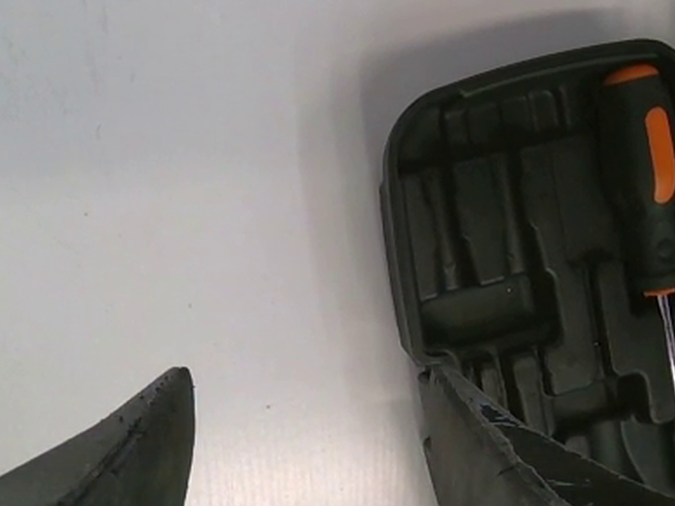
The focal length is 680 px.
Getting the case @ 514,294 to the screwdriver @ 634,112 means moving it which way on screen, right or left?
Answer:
Right
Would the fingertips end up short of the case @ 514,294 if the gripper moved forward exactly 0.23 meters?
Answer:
No
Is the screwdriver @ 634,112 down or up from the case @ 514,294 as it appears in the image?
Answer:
Up
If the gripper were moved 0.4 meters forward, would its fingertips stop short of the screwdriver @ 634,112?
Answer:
No
